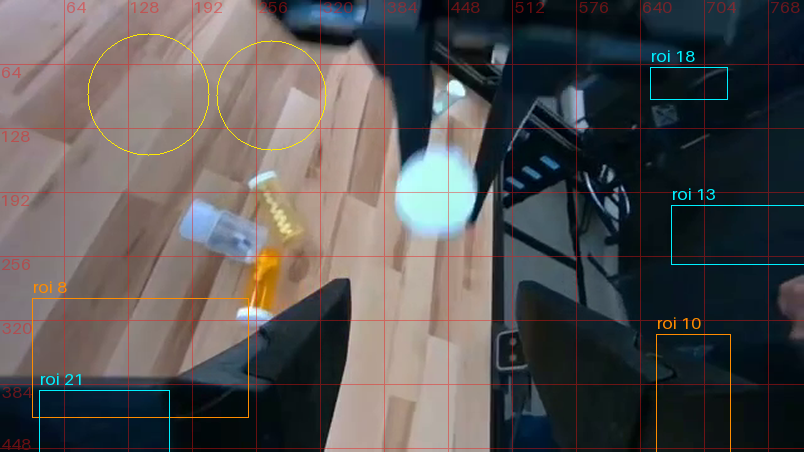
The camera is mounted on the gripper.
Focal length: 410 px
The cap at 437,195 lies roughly 38 mm from the fingertips.
